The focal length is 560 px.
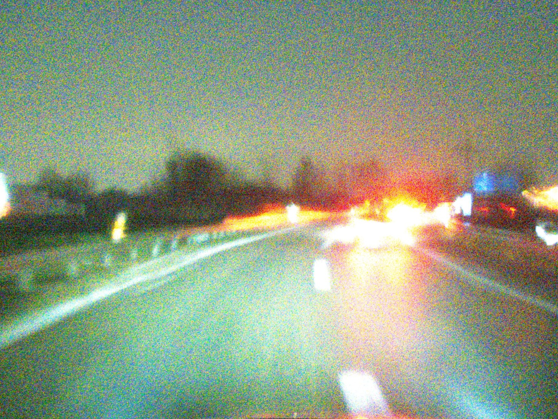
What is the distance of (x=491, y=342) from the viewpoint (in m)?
7.03

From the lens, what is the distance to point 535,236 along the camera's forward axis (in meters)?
17.3

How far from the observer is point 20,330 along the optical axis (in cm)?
693

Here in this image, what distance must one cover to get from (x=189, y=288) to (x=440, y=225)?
3669cm

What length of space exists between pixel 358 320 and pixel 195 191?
30824 millimetres

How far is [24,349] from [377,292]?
22.5 ft

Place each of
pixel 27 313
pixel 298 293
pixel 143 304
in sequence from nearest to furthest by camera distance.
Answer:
pixel 27 313 → pixel 143 304 → pixel 298 293

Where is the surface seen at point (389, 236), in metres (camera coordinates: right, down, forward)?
(3.98, 0.94, 20.32)

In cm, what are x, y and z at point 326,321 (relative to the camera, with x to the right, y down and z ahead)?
(69, 153, 806)

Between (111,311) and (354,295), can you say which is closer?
(111,311)

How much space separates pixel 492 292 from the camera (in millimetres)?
11419

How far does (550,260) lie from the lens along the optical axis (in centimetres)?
1667

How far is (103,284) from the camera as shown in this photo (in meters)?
10.5

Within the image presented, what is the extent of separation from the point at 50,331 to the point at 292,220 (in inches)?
1590

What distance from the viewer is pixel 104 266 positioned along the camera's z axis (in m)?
14.1

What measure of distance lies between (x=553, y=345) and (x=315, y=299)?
165 inches

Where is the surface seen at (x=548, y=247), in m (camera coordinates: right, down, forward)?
(8.22, 1.11, 17.10)

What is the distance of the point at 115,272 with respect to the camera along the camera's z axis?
40.9ft

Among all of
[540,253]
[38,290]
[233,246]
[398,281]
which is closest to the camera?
[38,290]

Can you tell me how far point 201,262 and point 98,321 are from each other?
27.5ft

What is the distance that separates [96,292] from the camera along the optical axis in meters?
9.95

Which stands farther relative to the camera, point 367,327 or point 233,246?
point 233,246

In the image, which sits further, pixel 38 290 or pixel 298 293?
pixel 298 293
